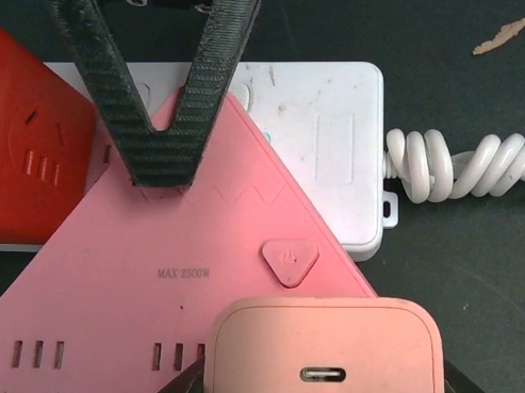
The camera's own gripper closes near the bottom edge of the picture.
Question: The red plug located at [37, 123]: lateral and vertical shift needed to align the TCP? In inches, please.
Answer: left 3.6 inches / up 1.8 inches

